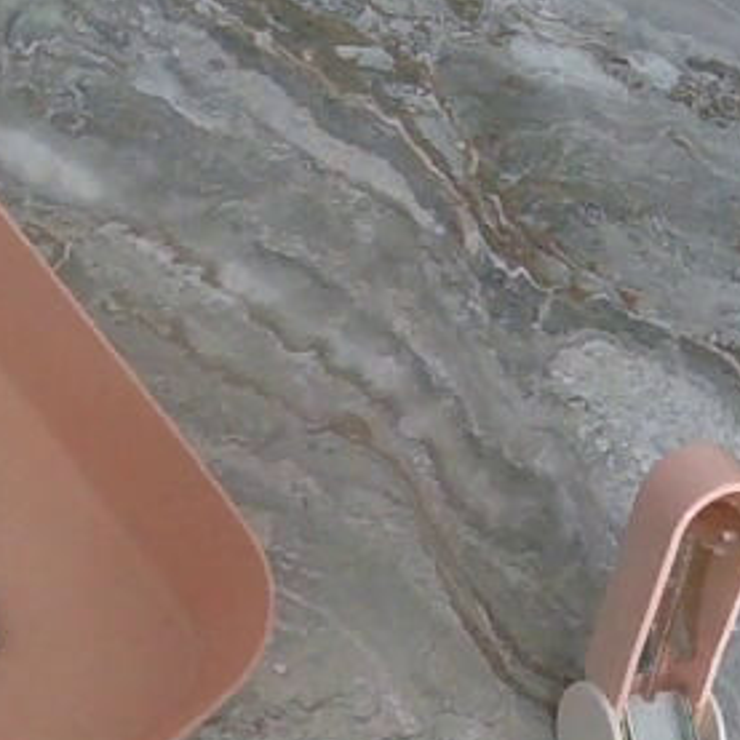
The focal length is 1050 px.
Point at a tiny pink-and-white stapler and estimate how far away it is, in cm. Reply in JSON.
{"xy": [642, 735], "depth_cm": 21.9}
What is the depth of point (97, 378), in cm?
19.8
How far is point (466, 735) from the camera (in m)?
0.231
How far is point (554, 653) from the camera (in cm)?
24.4
